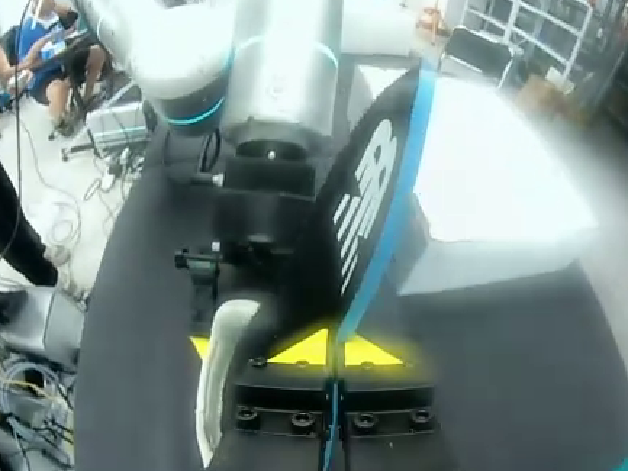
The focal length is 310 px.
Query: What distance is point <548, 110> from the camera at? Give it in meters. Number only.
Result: 2.157
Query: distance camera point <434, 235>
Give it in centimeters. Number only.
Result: 25.4
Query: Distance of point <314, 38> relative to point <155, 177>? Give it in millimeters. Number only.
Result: 331
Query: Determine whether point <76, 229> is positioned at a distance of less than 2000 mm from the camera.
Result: yes
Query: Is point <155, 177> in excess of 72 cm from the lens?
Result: no
